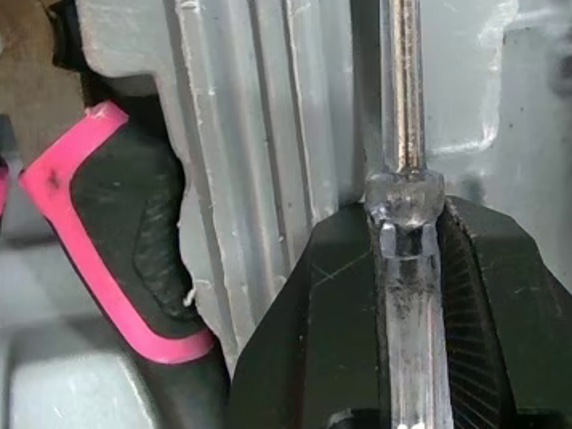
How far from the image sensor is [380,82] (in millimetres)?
98

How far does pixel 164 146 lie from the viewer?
0.316 ft

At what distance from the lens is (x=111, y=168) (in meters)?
0.095

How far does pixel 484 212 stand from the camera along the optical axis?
9.1 cm

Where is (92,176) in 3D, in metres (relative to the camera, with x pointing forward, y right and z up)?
(0.095, -0.028, 0.006)

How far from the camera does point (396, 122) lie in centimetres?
9.6

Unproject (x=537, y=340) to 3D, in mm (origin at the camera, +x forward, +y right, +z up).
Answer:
(64, 26, -13)

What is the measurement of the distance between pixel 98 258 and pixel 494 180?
6.6cm

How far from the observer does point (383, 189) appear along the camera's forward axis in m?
0.095

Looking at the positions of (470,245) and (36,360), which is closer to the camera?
(470,245)

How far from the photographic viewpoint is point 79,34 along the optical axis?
0.302 feet

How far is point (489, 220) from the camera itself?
8.8cm

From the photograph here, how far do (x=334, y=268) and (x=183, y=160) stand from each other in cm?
3.3

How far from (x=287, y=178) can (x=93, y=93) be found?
0.102ft

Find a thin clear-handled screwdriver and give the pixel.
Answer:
[394,111]

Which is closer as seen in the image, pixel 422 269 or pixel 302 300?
pixel 302 300

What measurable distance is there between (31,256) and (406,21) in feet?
0.225
